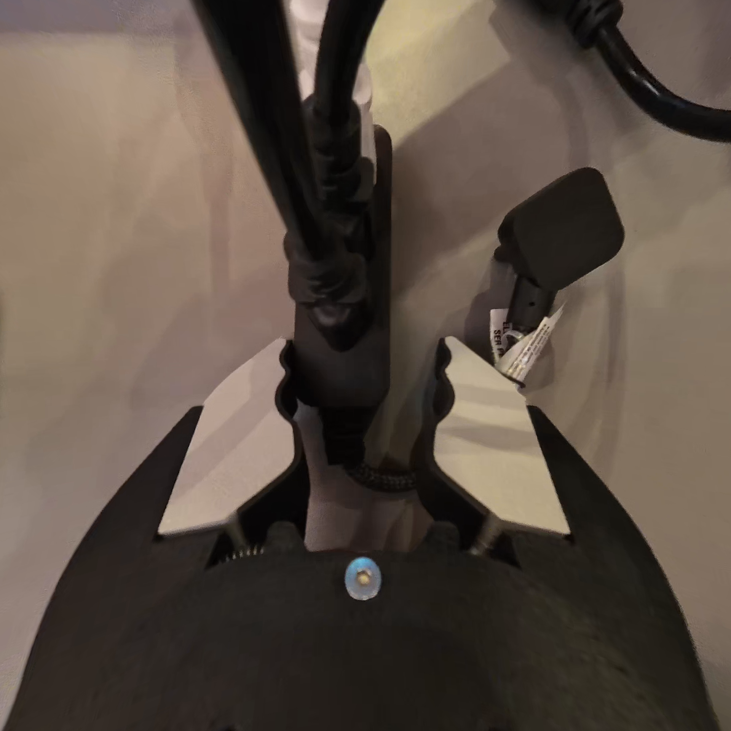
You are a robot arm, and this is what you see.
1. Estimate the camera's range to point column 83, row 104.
15.4 cm
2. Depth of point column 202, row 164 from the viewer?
15.2 cm
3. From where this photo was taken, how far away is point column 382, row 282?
11.8 cm
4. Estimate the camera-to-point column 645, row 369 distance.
14.5 cm
